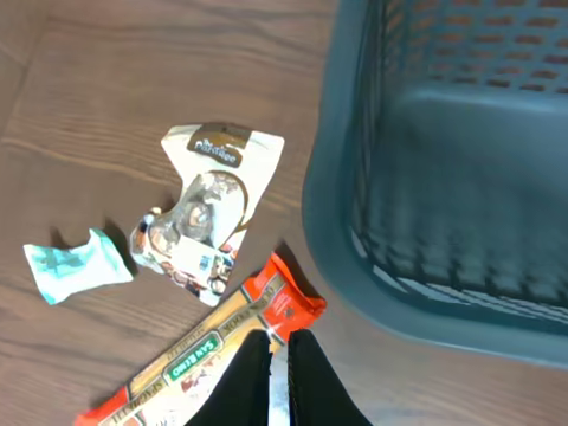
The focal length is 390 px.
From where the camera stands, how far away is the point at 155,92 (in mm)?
550

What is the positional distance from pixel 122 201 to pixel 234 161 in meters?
0.17

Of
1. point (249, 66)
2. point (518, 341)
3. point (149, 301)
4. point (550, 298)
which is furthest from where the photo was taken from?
point (249, 66)

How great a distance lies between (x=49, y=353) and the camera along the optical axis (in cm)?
49.5

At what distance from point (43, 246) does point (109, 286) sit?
4.69 inches

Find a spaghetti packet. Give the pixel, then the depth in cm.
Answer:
[193,354], 43.8 cm

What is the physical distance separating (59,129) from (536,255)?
2.109ft

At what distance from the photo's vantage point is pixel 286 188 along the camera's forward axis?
0.50 meters

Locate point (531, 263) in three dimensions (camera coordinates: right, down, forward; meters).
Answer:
(0.266, 0.054, 0.414)

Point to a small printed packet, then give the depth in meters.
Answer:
(181, 241), 0.460 meters

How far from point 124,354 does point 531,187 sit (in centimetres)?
52.3

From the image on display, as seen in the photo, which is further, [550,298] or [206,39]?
[206,39]

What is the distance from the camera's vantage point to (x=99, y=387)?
18.82 inches

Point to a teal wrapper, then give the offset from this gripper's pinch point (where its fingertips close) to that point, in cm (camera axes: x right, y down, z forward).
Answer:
(75, 263), offset (-26.3, 3.0, 38.7)

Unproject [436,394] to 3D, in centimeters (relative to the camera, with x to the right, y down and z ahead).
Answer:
(16.9, 20.3, 42.8)

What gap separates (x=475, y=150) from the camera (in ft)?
1.46

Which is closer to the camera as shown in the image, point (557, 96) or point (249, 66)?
point (557, 96)

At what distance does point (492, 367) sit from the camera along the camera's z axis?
0.43 meters

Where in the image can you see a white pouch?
(213, 166)

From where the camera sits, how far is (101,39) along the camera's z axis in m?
0.58

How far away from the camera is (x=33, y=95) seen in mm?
578
